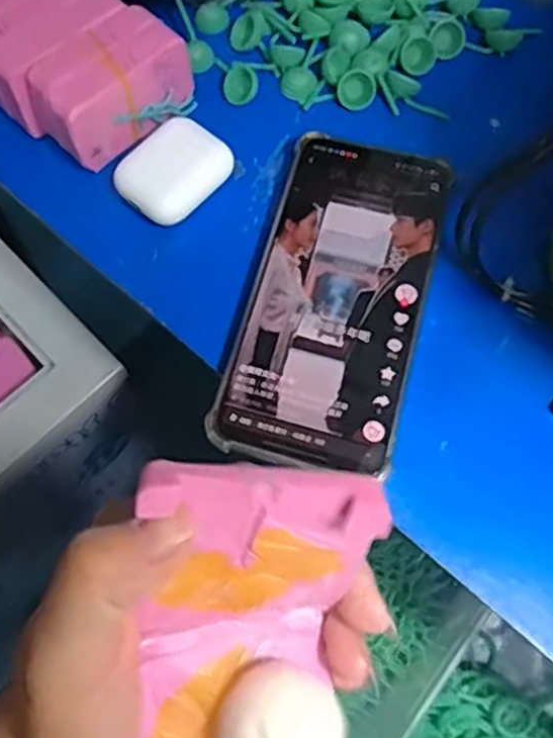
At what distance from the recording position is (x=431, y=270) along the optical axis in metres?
0.319

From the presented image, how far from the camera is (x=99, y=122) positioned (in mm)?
322

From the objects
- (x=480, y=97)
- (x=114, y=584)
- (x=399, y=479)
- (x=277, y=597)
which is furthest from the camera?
(x=480, y=97)

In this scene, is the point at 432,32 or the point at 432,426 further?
the point at 432,32

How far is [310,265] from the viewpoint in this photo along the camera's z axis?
1.051 ft

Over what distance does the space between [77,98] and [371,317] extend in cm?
16.7

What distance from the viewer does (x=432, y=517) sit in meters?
0.296

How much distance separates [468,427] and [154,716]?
0.169m

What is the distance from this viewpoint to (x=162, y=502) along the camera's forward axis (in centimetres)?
18.6

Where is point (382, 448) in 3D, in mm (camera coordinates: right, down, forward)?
(43, 32, 292)

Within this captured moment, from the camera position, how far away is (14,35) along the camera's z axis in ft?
1.063

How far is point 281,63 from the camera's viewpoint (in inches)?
14.60

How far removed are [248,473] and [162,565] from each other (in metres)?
0.033

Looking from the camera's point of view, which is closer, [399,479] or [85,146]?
[399,479]

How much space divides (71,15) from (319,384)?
21.4 cm

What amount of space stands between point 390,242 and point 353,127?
79mm

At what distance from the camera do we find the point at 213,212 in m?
0.341

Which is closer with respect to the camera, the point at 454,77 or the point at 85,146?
the point at 85,146

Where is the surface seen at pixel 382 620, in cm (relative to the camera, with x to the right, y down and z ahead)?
(3.3, 7.9, 23.0)

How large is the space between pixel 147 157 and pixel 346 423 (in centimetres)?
15.6

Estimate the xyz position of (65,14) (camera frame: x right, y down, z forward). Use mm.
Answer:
(-102, -172, 328)

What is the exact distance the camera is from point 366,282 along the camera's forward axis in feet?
1.042

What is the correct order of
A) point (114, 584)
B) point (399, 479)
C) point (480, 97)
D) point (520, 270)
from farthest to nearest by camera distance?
point (480, 97) > point (520, 270) > point (399, 479) > point (114, 584)
